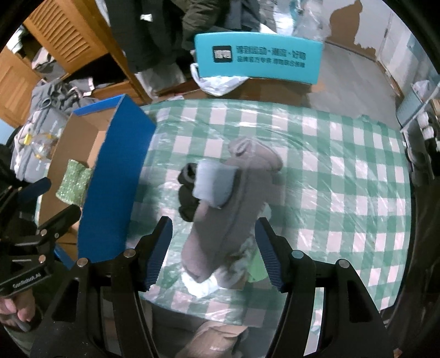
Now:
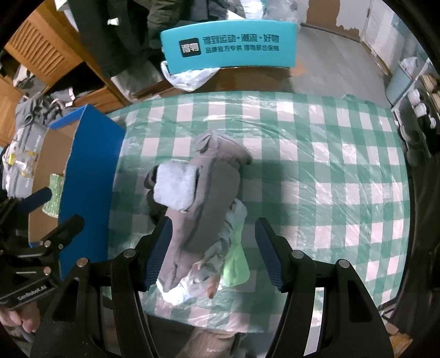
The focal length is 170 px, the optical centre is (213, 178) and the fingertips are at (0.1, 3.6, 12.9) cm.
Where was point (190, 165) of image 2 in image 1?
[230, 166]
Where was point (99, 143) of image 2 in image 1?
[131, 134]
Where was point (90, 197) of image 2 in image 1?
[117, 187]
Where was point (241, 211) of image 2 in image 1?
[267, 213]
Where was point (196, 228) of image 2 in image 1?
[234, 223]
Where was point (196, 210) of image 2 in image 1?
[233, 207]
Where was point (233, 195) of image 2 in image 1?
[265, 197]
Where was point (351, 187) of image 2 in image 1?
[361, 199]
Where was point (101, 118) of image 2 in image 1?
[137, 110]
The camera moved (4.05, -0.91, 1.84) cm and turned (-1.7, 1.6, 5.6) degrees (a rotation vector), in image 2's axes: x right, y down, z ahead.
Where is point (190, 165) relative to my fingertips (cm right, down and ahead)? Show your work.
In image 1: (230, 166)
Lens distortion: small
Without the rotation = (230, 166) rotated by (1.7, -1.6, -5.6) degrees = (224, 160)
Disparity in x = 224 - 190 = 34 px
Pixels from centre = 224 - 213 = 11 px
Depth = (focal length · move right - pixels from centre · move ahead) / disparity = (170 · 4.05 - 11 · 1.84) / 34 = (688.5 - 20.24) / 34 = 668.26 / 34 = 19.7 cm
Right of the camera = (x - centre x) · depth / focal length = (190 - 213) · 19.7 / 170 = -2.7 cm
Down from the camera = (y - centre y) · depth / focal length = (165 - 178) · 19.7 / 170 = -1.5 cm
From the fingertips = (right, down, depth) - fingertips = (-2.7, -1.5, 19.7) - (0.1, 3.6, 12.9) = (-2.8, -5.1, 6.8) cm
Between the fingers? no
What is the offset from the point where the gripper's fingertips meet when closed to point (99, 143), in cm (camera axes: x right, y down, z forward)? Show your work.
In image 1: (131, 134)
Lens distortion: too large to triangulate
Estimated depth ≈ 24.2 cm
Right of the camera ≈ -19.7 cm
Down from the camera ≈ -6.0 cm
From the fingertips = (right, down, depth) - fingertips = (-19.7, -6.0, 24.2) - (0.1, 3.6, 12.9) = (-19.8, -9.6, 11.3) cm
Between the fingers? no
